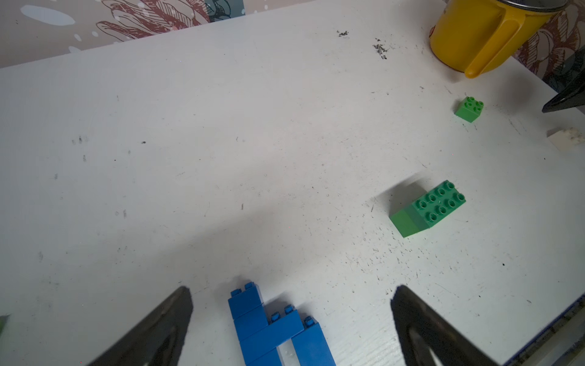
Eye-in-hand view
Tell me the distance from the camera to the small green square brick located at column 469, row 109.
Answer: Around 36.8 cm.
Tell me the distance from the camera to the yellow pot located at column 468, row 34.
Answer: Around 38.1 cm.
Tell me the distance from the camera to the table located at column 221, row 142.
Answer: Around 33.5 cm.
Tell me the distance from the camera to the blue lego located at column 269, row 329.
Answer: Around 20.8 cm.
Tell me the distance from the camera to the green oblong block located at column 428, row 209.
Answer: Around 24.5 cm.
